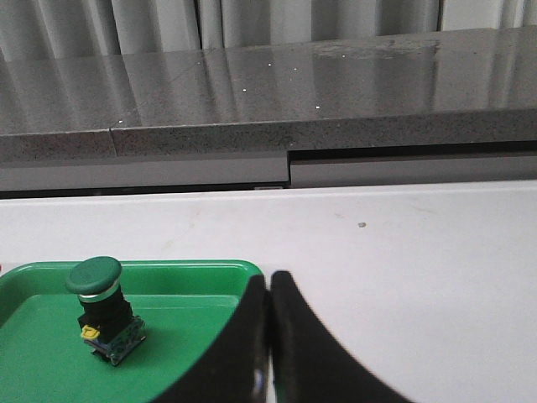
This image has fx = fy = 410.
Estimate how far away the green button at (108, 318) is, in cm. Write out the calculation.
Actual size ≈ 8.2 cm
Edges: (86, 260), (123, 358)
Size in pixels = √((123 − 86)² + (358 − 260)²) = 105 px
Distance = focal length × actual size ÷ size in pixels = 410 × 8.2 ÷ 105 = 32.0 cm
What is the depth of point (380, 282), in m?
0.380
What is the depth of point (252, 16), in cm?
112.3
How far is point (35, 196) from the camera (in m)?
0.606
